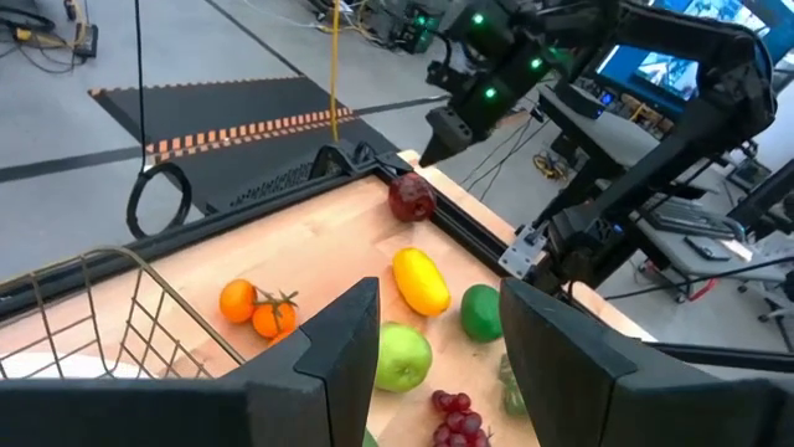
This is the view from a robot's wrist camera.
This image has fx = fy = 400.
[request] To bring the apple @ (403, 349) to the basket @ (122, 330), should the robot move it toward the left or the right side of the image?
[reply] Left
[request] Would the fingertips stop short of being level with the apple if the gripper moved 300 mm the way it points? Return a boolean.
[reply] False
